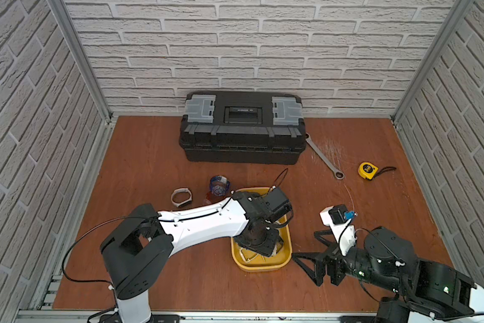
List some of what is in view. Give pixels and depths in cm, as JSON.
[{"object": "silver combination wrench", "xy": [339, 174], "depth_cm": 105.4}]
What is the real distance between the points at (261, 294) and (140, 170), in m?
0.565
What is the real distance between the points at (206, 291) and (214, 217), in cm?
38.1
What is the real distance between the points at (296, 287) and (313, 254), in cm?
28.3
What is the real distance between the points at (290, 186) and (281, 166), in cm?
8.1
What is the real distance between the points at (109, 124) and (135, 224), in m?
0.856
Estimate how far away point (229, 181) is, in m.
1.023
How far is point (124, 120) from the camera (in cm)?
122.4
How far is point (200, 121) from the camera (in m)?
0.965
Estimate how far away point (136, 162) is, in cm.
108.3
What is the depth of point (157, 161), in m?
1.104
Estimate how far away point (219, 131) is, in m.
0.954
